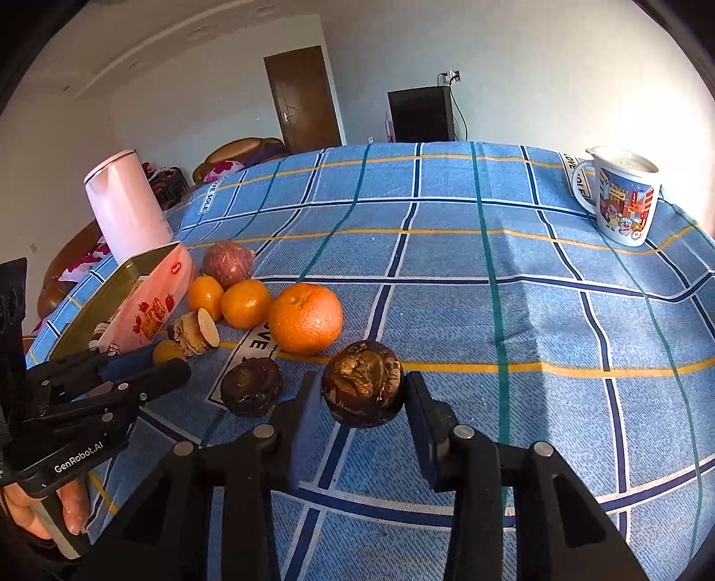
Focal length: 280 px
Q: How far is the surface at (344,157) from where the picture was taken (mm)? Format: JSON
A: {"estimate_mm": 369}
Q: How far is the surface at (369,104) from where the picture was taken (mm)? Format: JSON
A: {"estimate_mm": 2421}
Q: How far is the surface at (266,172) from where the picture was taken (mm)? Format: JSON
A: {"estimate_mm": 410}
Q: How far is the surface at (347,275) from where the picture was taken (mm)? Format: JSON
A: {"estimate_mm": 225}
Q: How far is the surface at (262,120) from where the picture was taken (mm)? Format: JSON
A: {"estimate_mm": 3200}
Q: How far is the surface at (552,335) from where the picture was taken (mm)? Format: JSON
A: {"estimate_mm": 138}
